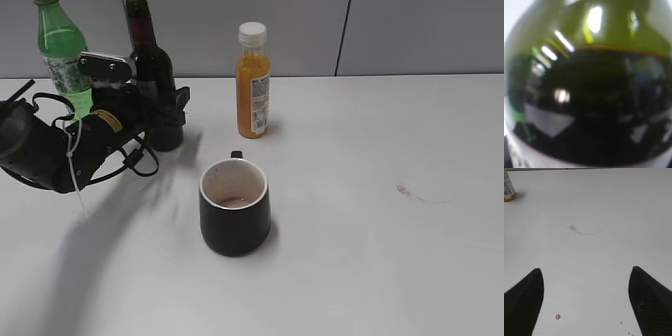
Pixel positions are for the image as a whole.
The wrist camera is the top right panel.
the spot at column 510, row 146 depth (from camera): 76 mm
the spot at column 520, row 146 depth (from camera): 79 mm
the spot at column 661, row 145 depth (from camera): 80 mm
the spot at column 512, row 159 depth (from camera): 68 mm
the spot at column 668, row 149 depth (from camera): 76 mm
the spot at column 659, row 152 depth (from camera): 75 mm
